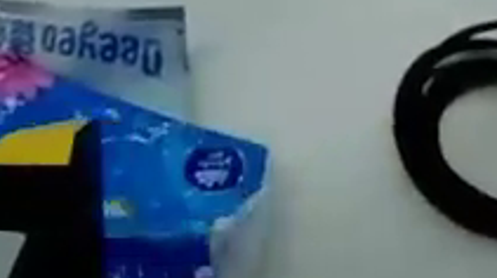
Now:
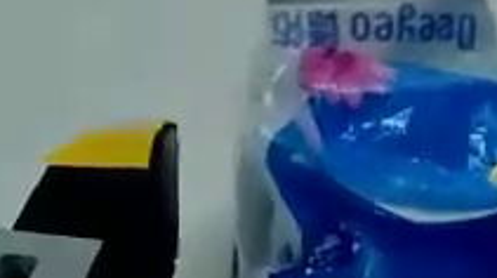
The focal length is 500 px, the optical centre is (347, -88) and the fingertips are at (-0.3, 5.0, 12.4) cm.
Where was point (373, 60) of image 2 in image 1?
[44, 71]
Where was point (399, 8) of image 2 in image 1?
[82, 24]
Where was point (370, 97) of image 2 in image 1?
[22, 103]
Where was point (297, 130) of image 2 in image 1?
out of view
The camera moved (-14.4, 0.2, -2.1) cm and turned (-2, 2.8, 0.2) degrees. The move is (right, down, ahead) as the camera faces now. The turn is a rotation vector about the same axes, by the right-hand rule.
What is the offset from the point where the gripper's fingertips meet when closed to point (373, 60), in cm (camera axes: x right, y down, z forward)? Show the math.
Same point in image 1: (44, 71)
Lens distortion: too large to triangulate
Depth by eye ≈ 19.0 cm
Right of the camera ≈ 1.0 cm
Down from the camera ≈ 5.8 cm
Offset = (right, down, depth) - fingertips = (1.0, 5.8, 19.0) - (-0.3, 5.0, 12.4) = (1.3, 0.8, 6.6) cm
Between the fingers? no
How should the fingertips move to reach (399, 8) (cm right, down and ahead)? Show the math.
Same point in image 1: (82, 24)
Lens distortion: too large to triangulate
Depth by eye ≈ 20.6 cm
Right of the camera = (x - centre x) × depth / focal length = (399 - 347) × 20.6 / 500 = 2.1 cm
Down from the camera = (y - centre y) × depth / focal length = (8 - (-88)) × 20.6 / 500 = 4.0 cm
Offset = (right, down, depth) - fingertips = (2.1, 4.0, 20.6) - (-0.3, 5.0, 12.4) = (2.4, -1.0, 8.2) cm
Between the fingers? no
